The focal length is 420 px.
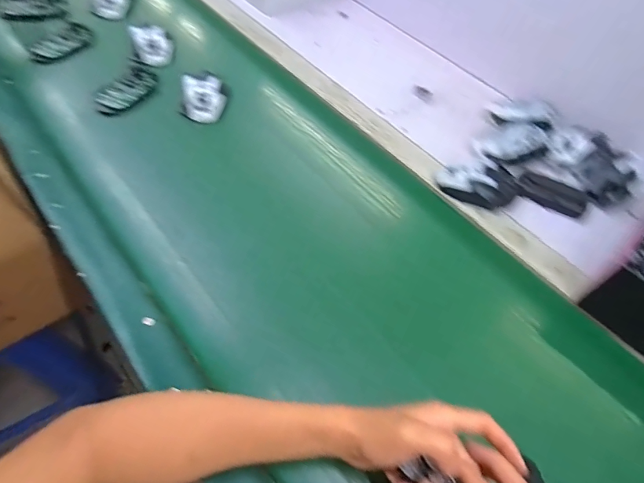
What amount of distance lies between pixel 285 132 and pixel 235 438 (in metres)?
0.457

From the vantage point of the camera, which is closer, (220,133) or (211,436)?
(211,436)

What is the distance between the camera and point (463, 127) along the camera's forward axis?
675 mm

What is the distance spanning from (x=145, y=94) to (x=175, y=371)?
468 mm

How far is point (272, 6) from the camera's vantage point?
879mm

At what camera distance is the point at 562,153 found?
24.92 inches

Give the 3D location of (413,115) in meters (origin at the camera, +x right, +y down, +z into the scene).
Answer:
(0.153, -0.211, 0.698)

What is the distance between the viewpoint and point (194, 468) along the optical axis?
1.133 ft

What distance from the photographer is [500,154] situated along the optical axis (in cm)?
64.1

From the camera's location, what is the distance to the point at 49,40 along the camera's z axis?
735 mm

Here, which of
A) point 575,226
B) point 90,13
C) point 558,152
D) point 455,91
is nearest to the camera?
point 575,226

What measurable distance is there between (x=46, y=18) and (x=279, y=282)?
68.9 cm

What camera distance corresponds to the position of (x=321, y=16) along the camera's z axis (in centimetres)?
87.9

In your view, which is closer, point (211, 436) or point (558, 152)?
point (211, 436)

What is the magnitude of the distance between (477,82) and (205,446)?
28.17 inches

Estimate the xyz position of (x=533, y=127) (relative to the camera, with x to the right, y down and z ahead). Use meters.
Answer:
(0.340, -0.184, 0.670)

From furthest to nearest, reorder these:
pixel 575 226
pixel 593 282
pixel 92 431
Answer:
pixel 575 226, pixel 593 282, pixel 92 431

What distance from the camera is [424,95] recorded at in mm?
729

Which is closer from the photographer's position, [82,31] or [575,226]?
[575,226]

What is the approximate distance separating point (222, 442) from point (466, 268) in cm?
41.3

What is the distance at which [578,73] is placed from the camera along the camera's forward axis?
885 mm

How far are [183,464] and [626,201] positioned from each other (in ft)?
2.182

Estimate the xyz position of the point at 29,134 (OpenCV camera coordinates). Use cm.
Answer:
(-42.2, -15.4, 60.1)
